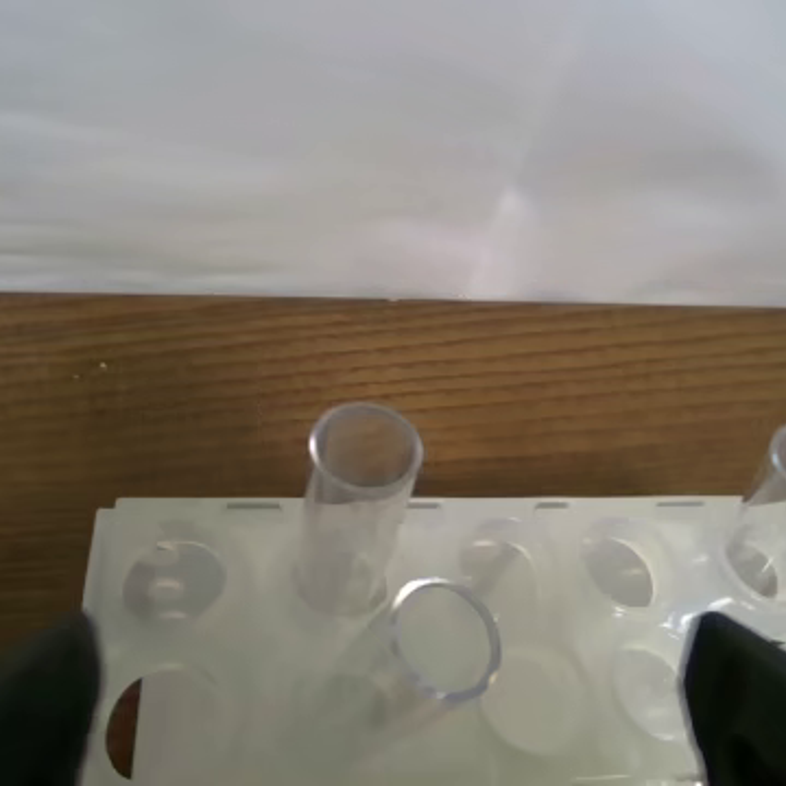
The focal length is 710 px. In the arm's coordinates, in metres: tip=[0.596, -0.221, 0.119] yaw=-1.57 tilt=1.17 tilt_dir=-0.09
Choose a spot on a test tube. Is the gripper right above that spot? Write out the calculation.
Test tube: at (337, 553)
Where the gripper would land: (353, 727)
Offset right in the picture: about -0.007 m
Offset up in the picture: about 0.027 m
Picture right, in the arm's axes = (cos(yaw), sin(yaw)) = (cos(-1.57), sin(-1.57)) = (0.001, -1.000)
Picture up, in the arm's axes = (-sin(yaw), cos(yaw)) = (1.000, 0.001)
Move = offset right * picture right + offset up * picture up = -0.007 * (0.001, -1.000) + 0.027 * (1.000, 0.001) = (0.027, 0.007) m
Goal = tip + move = (0.596, -0.221) + (0.027, 0.007) = (0.623, -0.214) m
Distance to move = sqrt(0.027^2 + 0.007^2) = 0.028 m
Lined up (within 0.02 m)? 0.028 >= 0.02, so no
